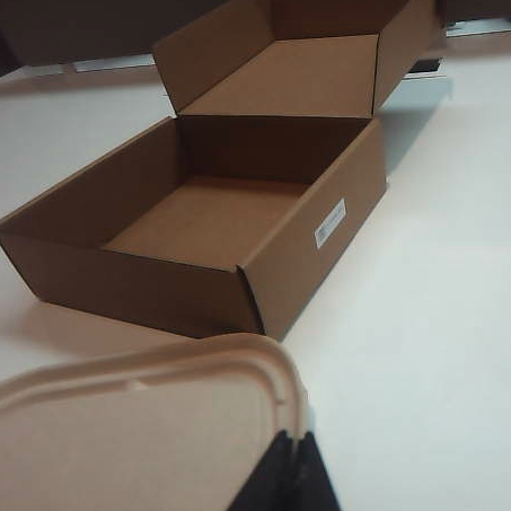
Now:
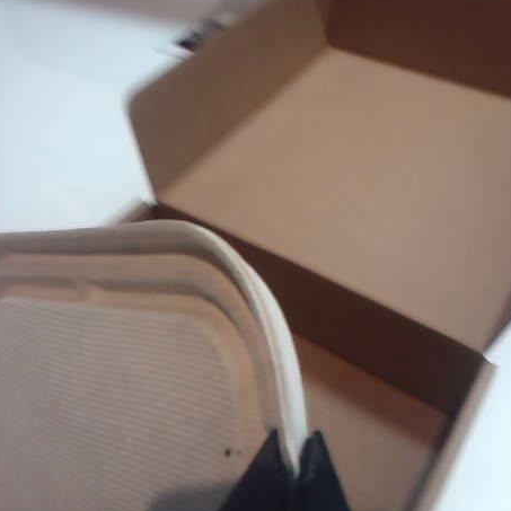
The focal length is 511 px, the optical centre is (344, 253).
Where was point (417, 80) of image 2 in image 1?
[331, 40]
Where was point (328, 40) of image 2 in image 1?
[273, 36]
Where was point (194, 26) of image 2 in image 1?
hidden
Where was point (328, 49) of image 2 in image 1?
[274, 41]
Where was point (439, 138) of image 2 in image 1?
[345, 56]
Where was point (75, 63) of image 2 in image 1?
[112, 114]
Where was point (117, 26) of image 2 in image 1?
[138, 93]
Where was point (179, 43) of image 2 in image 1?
hidden
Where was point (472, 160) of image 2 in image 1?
[365, 59]
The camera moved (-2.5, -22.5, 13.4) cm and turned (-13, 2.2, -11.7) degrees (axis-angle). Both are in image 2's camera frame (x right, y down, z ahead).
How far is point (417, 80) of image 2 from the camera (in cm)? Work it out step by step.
In image 1: (331, 40)
Lens distortion: small
Without the rotation = (331, 40) rotated by (13, -2.2, 11.7) degrees = (371, -112)
Disparity in y = -112 - 80 = -192 px
Pixels from centre = -112 - 253 = -365 px
Depth = (focal length · move down - pixels from centre · move ahead) / disparity = (511 · (-22.5) - (-365) · 13.4) / (-192) = (-11497.5 - (-4891)) / (-192) = -6606.5 / (-192) = 34.4 cm
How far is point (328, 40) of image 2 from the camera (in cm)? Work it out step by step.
In image 1: (273, 36)
Lens distortion: small
Without the rotation = (273, 36) rotated by (13, -2.2, 11.7) degrees = (307, -133)
Disparity in y = -133 - 40 = -173 px
Pixels from centre = -133 - 253 = -386 px
Depth = (focal length · move down - pixels from centre · move ahead) / disparity = (511 · (-22.5) - (-386) · 13.4) / (-173) = (-11497.5 - (-5172.4)) / (-173) = -6325.1 / (-173) = 36.6 cm
